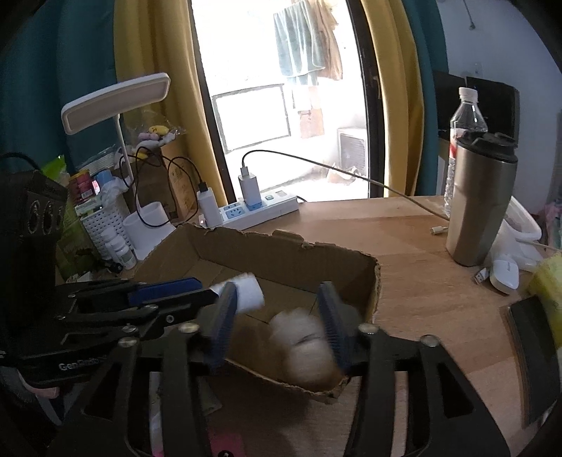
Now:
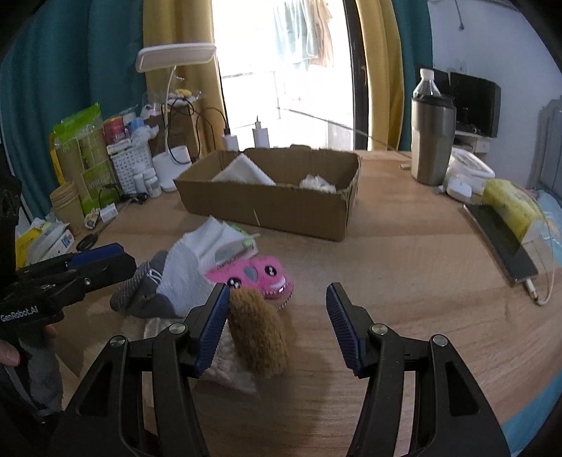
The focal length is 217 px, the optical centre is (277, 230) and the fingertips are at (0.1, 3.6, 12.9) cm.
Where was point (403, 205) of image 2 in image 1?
[434, 317]
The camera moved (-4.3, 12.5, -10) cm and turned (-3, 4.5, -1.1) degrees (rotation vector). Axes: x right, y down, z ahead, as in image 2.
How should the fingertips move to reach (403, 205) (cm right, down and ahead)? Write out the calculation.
In image 1: (434, 317)
Lens distortion: too large to triangulate
Depth ≈ 29.0 cm
Right of the camera ≈ 19.1 cm
Down from the camera ≈ -3.8 cm
Offset = (right, down, depth) − fingertips = (19.1, -3.8, 29.0) − (0.1, 3.6, 12.9) = (19.0, -7.4, 16.1) cm
Would closing now pinch that exact spot? no
